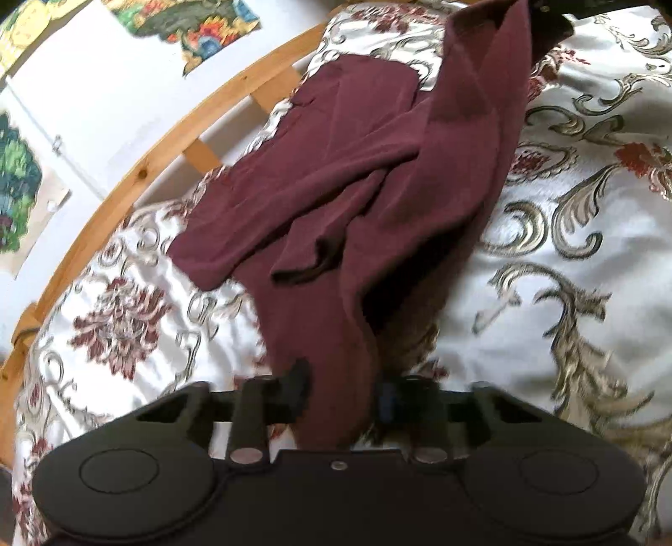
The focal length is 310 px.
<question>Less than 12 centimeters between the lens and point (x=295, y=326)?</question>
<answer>No.</answer>
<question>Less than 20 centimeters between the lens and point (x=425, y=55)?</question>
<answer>No.</answer>
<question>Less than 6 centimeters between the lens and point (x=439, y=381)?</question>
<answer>No.</answer>
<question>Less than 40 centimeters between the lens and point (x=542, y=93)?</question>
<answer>Yes.</answer>
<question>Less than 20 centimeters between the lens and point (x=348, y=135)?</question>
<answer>No.</answer>
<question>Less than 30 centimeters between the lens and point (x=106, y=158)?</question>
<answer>No.</answer>
